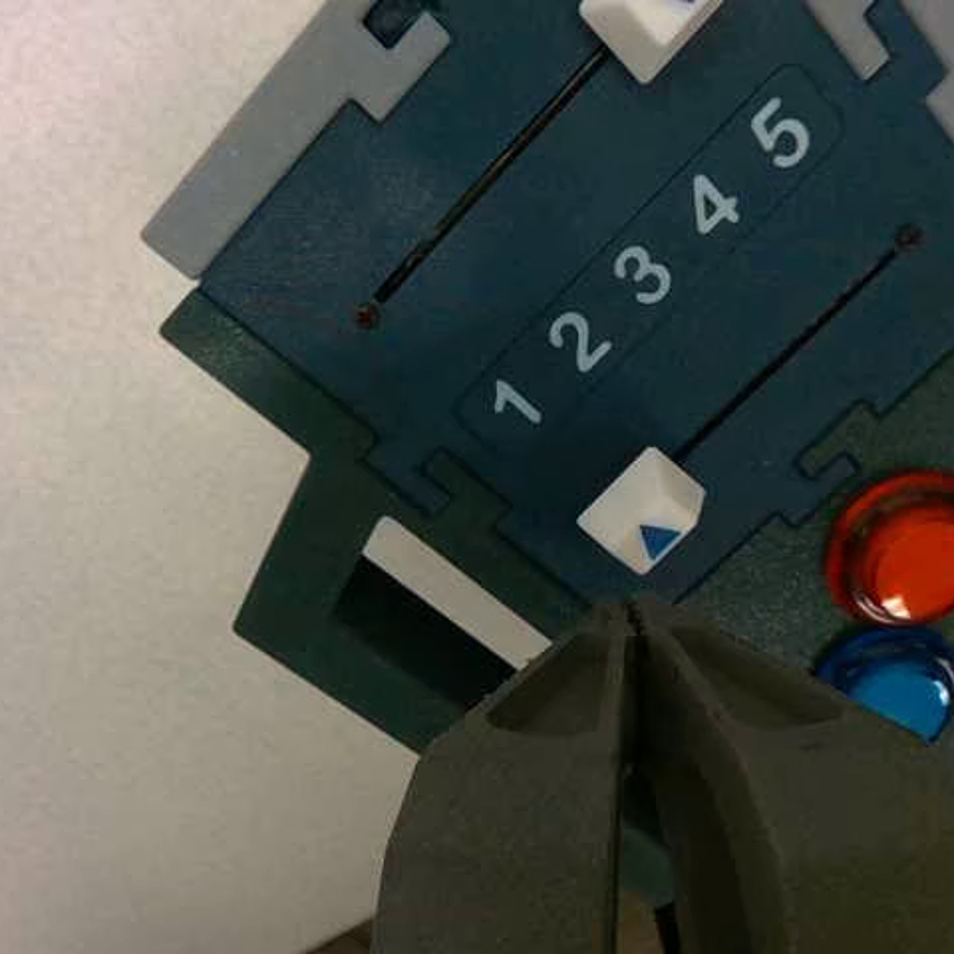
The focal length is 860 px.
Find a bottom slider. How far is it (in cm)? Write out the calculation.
Pixel: (642, 511)
Endpoints: (606, 554), (685, 472)
Apparent size = √((685 − 606)² + (554 − 472)²) = 114 px
Actual size ≈ 1.9 cm
Depth = focal length × actual size / apparent size = 860 × 1.9 / 114 = 14.3 cm
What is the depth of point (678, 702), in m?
0.103
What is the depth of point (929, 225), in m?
0.143
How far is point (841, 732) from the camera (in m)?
0.085
